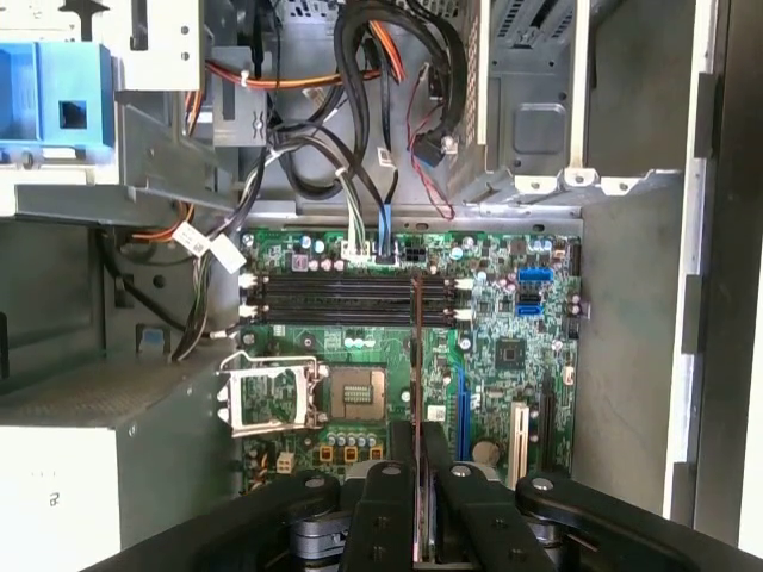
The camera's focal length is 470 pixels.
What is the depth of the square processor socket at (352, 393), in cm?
33.9
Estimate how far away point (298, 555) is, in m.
0.105
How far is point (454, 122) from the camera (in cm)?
25.7
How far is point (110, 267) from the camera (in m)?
0.350
